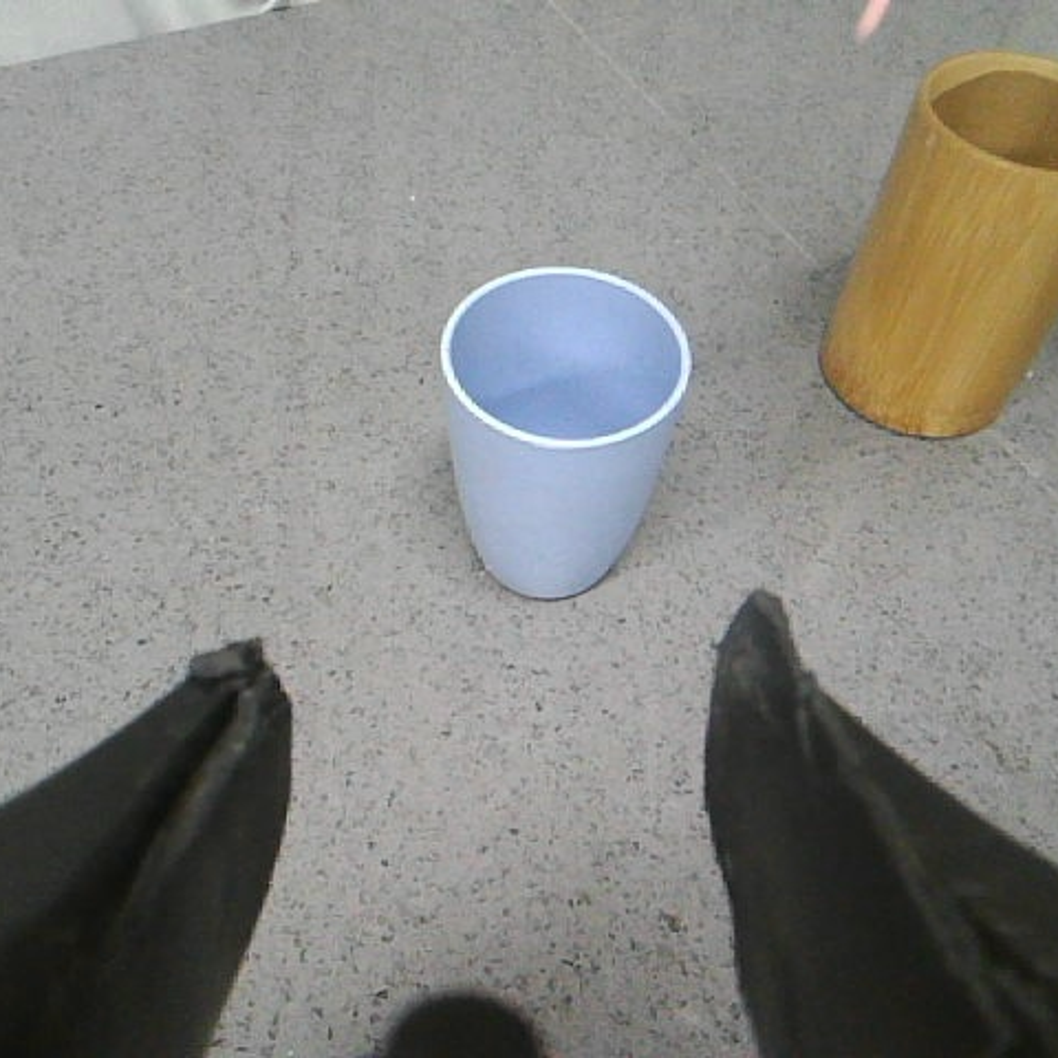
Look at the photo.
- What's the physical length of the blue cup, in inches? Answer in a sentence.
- That's around 4.5 in.
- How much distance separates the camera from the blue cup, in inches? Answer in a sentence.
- It's roughly 15.0 in from the lens.
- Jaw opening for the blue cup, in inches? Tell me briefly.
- Roughly 2.8 in.
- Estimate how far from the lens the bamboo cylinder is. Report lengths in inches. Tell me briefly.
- Maybe 16.2 in.
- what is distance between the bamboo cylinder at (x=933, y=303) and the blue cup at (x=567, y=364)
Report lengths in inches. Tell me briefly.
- Straight line: 5.7 in.
